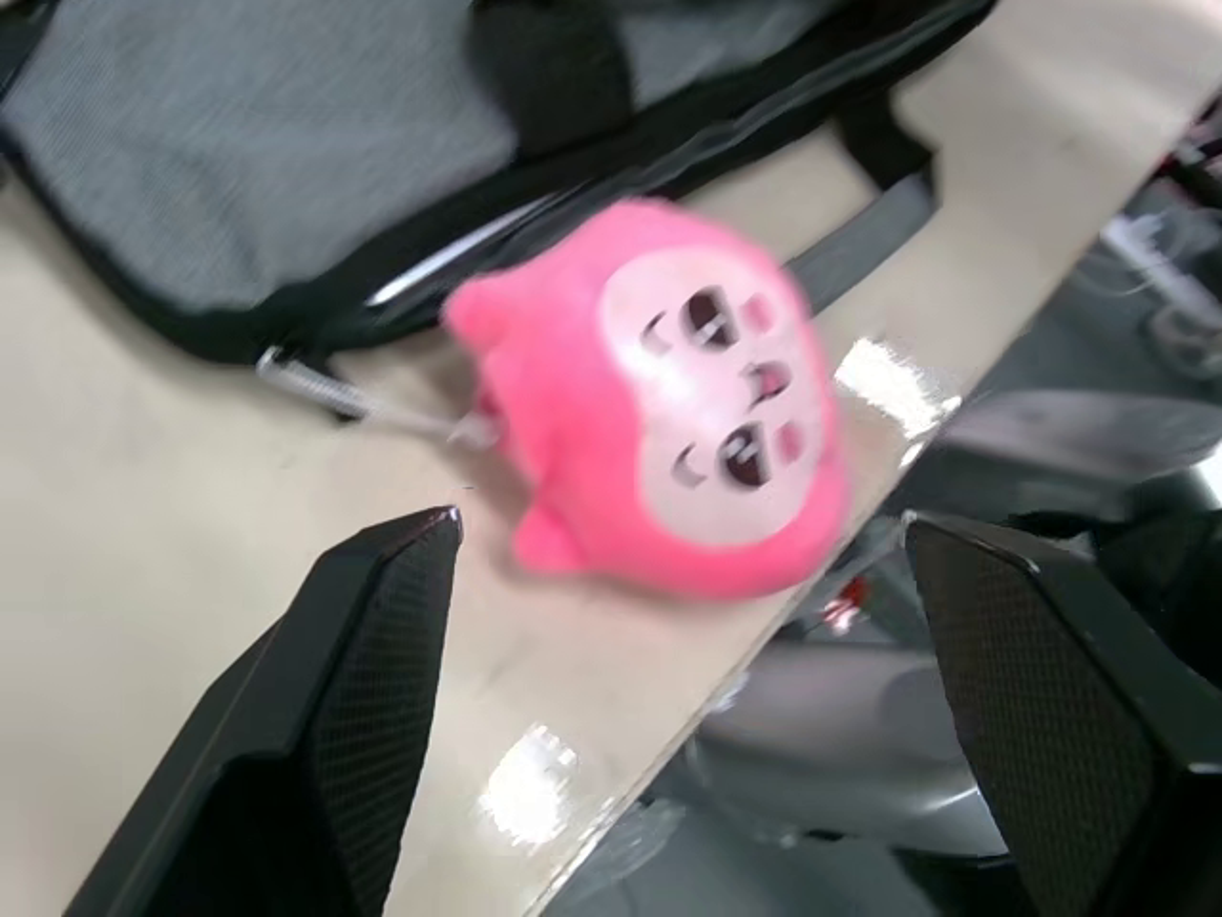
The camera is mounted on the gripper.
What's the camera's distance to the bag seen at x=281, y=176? 20.6 centimeters
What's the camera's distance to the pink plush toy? 16.1 centimeters
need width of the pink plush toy 8.0 centimeters
